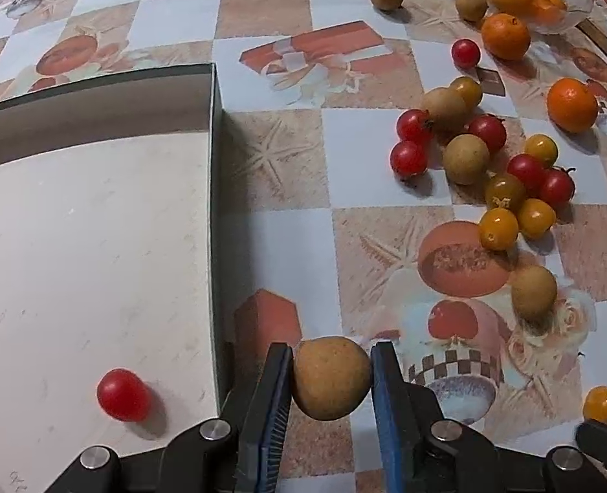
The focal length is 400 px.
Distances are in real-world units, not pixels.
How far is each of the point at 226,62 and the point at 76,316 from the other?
16.9cm

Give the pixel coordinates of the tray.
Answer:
(215, 198)

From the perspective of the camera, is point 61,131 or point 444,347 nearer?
point 444,347

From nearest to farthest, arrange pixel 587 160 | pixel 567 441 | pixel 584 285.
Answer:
pixel 567 441
pixel 584 285
pixel 587 160

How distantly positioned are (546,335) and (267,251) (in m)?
0.151

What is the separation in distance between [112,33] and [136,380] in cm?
23.7

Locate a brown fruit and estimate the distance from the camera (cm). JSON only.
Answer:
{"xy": [332, 378], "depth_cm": 10.1}

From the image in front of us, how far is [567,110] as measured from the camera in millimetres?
205

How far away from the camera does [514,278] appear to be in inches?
7.39

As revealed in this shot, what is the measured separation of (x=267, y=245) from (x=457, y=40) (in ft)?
0.663

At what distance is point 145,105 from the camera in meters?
0.201

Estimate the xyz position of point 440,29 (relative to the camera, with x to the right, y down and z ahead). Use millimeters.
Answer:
(97, -159, 247)

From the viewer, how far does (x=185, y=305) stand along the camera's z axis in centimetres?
17.5

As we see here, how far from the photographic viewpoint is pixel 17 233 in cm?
18.2

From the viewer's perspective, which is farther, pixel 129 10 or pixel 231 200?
pixel 129 10

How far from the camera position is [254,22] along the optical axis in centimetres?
23.9

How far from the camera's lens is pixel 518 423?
163mm

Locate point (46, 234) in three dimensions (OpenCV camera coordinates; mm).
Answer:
(-138, -7, 183)

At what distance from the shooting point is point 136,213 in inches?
7.44
